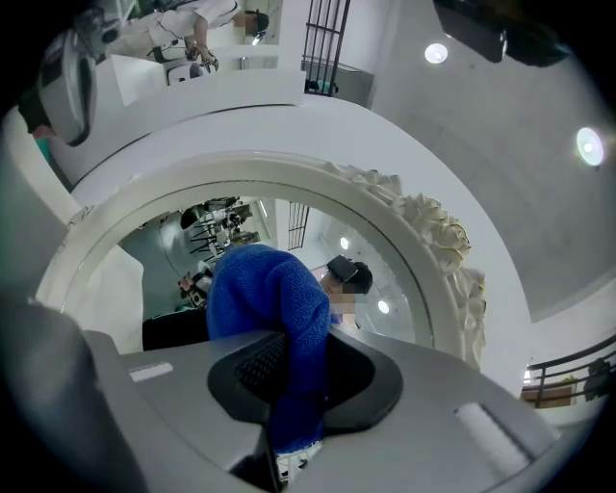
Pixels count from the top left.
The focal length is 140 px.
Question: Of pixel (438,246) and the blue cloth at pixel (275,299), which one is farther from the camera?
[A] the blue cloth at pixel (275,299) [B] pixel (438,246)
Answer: B

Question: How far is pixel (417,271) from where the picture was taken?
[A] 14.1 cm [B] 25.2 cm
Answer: A

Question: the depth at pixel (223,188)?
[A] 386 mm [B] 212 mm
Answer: B

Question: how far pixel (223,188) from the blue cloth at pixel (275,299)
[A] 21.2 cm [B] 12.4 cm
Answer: A

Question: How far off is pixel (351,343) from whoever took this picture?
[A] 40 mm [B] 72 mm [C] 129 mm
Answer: B

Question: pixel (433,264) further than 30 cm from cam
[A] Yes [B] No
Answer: B

